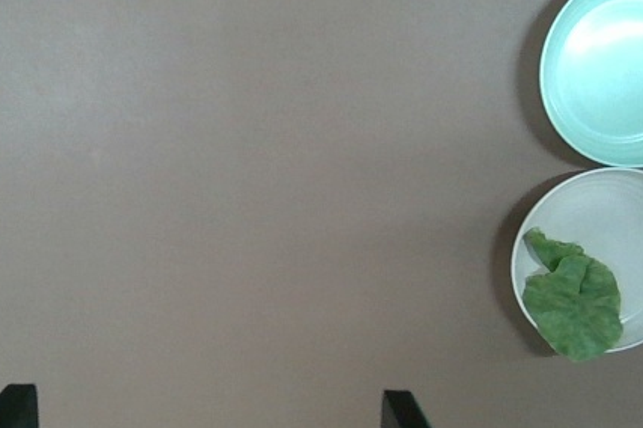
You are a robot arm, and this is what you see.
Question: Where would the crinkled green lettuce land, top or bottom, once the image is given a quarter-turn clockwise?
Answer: bottom

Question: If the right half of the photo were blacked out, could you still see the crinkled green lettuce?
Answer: no

